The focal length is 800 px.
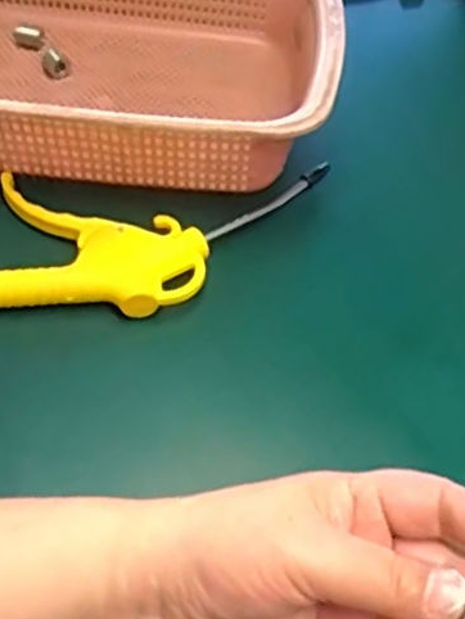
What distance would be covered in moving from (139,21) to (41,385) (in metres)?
0.302

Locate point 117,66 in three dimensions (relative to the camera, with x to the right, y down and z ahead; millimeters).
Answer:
(-81, -171, 550)

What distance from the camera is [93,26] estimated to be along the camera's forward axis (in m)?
0.567

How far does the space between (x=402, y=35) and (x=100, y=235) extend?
12.79 inches

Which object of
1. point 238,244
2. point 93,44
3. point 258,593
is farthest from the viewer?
point 93,44

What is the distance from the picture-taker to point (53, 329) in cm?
42.0

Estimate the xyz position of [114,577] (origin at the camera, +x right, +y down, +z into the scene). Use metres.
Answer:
(-0.039, 0.089, 0.280)

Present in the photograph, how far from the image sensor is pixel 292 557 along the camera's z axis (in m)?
0.262

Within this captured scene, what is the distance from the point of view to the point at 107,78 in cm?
54.6

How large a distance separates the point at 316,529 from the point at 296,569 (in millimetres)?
14

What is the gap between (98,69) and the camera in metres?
0.549

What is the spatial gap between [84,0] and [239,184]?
0.221 m

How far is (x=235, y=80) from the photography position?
0.544 meters

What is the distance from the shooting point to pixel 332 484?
29.6cm

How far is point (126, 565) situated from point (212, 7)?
42.0 centimetres

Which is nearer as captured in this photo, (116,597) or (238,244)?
(116,597)

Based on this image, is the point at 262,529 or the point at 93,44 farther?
the point at 93,44

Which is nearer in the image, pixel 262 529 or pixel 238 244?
pixel 262 529

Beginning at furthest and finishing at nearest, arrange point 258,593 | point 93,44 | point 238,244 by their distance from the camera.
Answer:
point 93,44 → point 238,244 → point 258,593

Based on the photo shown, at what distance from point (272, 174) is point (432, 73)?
0.197m

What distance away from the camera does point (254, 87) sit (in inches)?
21.35

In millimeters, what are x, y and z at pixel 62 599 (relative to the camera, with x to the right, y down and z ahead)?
(-56, 95, 279)

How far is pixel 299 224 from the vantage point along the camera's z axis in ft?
1.541
